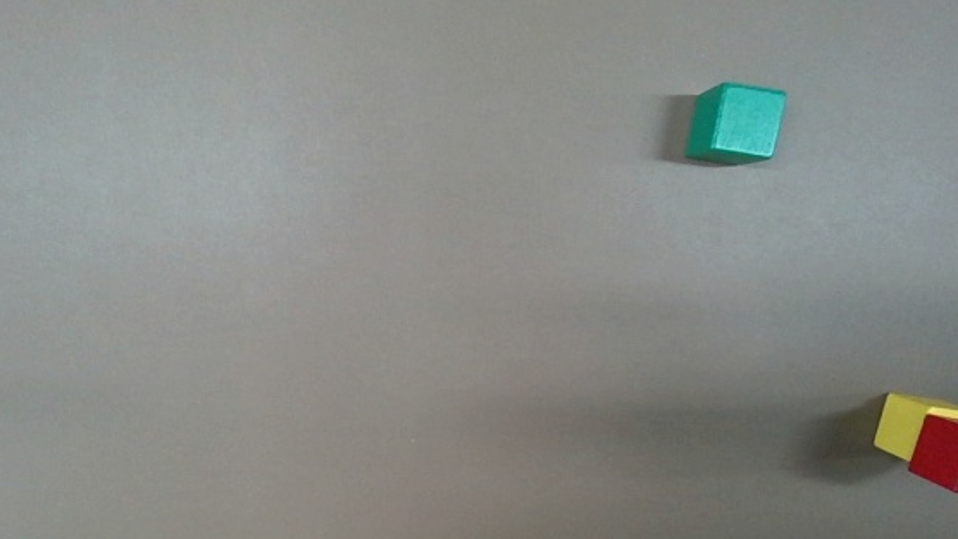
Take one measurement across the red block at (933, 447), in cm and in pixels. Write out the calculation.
Real size: about 5.2 cm
Opposite edges: (933, 415), (933, 481)
Size in pixels = 481 - 415 = 66 px
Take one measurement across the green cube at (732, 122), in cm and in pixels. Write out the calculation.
Real size: about 6.3 cm
Opposite edges: (693, 117), (778, 130)
Size in pixels = sqrt((778 - 693)^2 + (130 - 117)^2) = 86 px
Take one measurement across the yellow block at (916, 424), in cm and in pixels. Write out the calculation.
Real size: about 5.2 cm
Opposite edges: (908, 459), (923, 399)
Size in pixels = sqrt((923 - 908)^2 + (459 - 399)^2) = 62 px
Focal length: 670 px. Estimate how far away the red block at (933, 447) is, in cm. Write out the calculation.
Distance from the camera = focal length * real size / size in pixels = 670 * 5.2 / 66 = 52.8 cm
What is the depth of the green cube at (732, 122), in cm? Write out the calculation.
Distance from the camera = focal length * real size / size in pixels = 670 * 6.3 / 86 = 49.1 cm
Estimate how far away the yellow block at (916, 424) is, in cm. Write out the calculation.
Distance from the camera = focal length * real size / size in pixels = 670 * 5.2 / 62 = 56.2 cm
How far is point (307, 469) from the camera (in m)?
0.596
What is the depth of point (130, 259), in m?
0.563
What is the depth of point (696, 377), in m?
0.580
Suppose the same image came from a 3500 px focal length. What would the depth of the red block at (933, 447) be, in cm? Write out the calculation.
Distance from the camera = focal length * real size / size in pixels = 3500 * 5.2 / 66 = 275.8 cm
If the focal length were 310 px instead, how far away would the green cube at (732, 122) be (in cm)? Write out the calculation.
Distance from the camera = focal length * real size / size in pixels = 310 * 6.3 / 86 = 22.7 cm
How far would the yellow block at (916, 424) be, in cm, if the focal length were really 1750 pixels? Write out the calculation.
Distance from the camera = focal length * real size / size in pixels = 1750 * 5.2 / 62 = 146.8 cm
